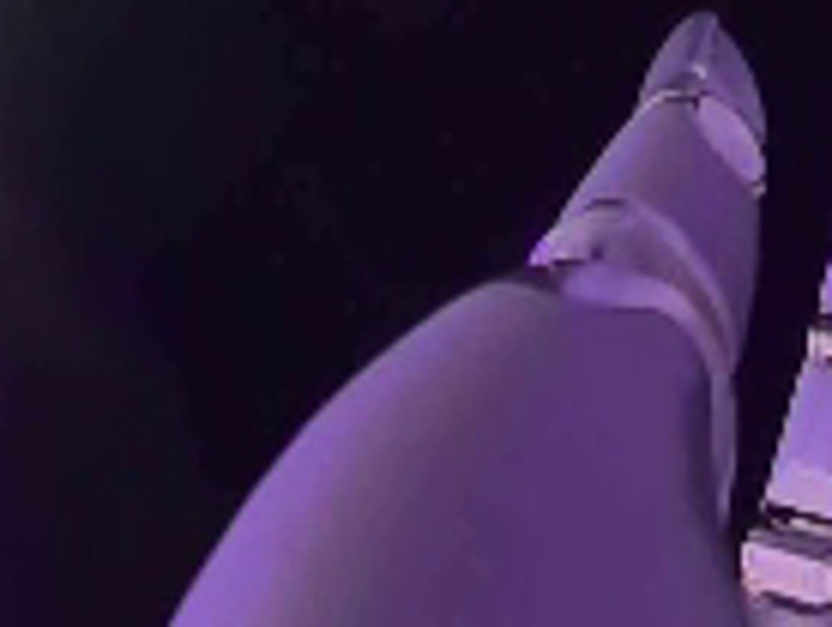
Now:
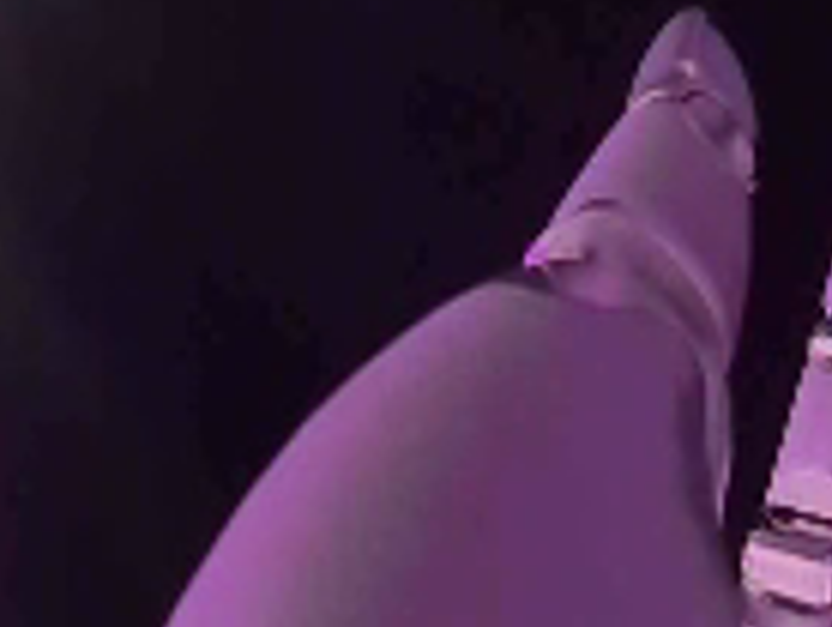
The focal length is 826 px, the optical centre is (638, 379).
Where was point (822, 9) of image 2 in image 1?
out of view
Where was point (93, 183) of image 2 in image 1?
[104, 159]
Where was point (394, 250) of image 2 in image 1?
[402, 231]
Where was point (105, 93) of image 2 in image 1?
[116, 69]
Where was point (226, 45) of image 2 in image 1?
[236, 23]
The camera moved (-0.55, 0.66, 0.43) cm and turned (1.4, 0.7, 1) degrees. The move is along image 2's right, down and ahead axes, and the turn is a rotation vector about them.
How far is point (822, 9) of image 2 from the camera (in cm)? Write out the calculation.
Match in image 1: out of view, so can't triangulate
Estimated depth: about 66.1 cm
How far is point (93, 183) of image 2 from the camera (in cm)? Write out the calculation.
Match in image 1: (104, 159)
Lens distortion: too large to triangulate
Estimated depth: about 80.9 cm
